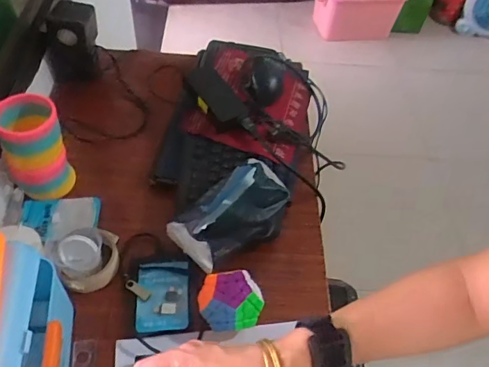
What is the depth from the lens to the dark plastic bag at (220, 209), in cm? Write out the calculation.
Edge pixels: (189, 257), (281, 180)
Real size across the view ≈ 17.0 cm
Apparent size = √((281 − 189)² + (257 − 180)²) = 120 px
Focal length ≈ 450 px
Depth = focal length × real size ÷ apparent size = 450 × 17.0 ÷ 120 = 63.8 cm
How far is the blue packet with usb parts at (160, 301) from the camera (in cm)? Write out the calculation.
Edge pixels: (161, 261), (161, 332)
Real size across the view ≈ 9.7 cm
Apparent size = 332 − 261 = 71 px
Depth = focal length × real size ÷ apparent size = 450 × 9.7 ÷ 71 = 61.5 cm
